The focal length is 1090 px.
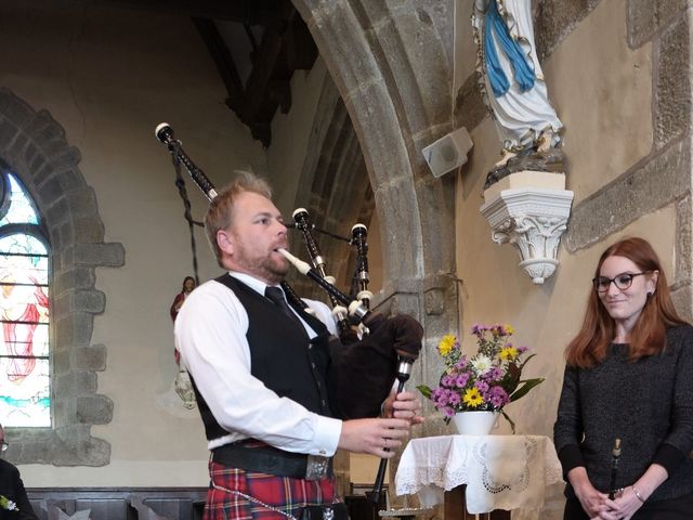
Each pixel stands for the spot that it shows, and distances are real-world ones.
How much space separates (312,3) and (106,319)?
423 centimetres

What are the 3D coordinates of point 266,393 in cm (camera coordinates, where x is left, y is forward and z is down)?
(15, 207, 25)

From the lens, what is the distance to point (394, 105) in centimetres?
512

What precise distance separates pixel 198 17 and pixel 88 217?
76.1 inches

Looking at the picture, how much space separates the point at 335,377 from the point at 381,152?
2916mm

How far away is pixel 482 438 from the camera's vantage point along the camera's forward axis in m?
3.49

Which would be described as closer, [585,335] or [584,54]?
[585,335]

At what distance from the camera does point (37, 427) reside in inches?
335

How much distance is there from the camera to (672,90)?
10.5 ft

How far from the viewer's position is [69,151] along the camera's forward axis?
8.88 meters

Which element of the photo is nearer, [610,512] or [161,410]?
[610,512]

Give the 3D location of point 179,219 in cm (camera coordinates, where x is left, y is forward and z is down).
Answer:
(139, 908, -34)

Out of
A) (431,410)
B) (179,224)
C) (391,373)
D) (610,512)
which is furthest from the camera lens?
(179,224)

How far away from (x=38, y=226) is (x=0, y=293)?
2.04 ft

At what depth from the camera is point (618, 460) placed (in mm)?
2711

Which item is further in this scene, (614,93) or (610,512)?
(614,93)

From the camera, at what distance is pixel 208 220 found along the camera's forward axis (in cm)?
237

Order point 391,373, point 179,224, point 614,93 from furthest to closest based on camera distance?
point 179,224, point 614,93, point 391,373

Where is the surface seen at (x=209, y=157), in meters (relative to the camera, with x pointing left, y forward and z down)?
(1.17, 9.28, -0.87)

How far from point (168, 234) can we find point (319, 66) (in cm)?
210

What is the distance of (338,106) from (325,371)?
5.31 metres

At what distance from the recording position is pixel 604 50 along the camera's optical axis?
3.70 meters

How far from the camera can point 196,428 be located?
8625 millimetres
